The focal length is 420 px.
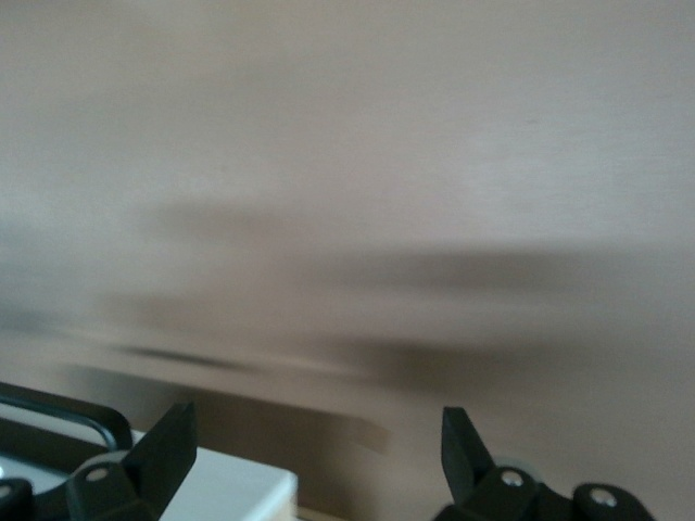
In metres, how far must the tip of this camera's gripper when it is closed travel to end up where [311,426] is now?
0.21

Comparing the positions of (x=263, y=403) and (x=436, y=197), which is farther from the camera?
(x=263, y=403)

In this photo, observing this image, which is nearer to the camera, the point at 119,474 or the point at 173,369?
the point at 119,474

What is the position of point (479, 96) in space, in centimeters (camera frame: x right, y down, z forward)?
(8.7, -11.1, 28.0)

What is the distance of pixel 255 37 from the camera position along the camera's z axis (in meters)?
0.34

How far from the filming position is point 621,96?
25.0cm

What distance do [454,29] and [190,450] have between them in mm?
290

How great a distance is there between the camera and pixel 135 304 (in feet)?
1.38

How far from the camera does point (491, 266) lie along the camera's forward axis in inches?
11.39

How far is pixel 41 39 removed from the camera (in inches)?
17.01

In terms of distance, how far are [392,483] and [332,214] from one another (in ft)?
0.72

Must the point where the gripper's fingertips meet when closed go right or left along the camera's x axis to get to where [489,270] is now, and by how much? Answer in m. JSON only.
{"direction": "right", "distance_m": 0.107}

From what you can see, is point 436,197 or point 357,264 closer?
point 436,197

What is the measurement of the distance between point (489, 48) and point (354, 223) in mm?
150

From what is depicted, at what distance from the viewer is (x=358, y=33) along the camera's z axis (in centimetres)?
30.7

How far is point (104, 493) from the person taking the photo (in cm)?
9.9

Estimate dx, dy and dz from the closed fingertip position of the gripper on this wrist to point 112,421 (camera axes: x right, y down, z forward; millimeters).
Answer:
(-124, 31, 72)

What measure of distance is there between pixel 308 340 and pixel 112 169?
0.26m

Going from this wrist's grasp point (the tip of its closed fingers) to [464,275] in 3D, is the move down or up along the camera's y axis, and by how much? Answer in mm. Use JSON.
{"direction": "up", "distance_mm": 51}

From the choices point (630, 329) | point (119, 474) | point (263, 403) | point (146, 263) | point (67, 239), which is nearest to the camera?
point (119, 474)

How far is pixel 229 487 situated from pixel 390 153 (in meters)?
0.24

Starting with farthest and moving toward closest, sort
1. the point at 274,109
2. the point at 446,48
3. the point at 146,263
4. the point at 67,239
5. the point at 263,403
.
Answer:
the point at 67,239 → the point at 146,263 → the point at 263,403 → the point at 274,109 → the point at 446,48

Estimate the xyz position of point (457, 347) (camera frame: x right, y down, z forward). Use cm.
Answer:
(7.8, 6.2, 30.4)

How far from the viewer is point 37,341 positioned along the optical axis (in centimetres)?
48.9

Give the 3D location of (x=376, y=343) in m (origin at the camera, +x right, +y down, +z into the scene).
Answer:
(0.020, 0.063, 0.328)

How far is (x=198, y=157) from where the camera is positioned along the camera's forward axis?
373 mm

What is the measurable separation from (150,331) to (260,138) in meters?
0.22
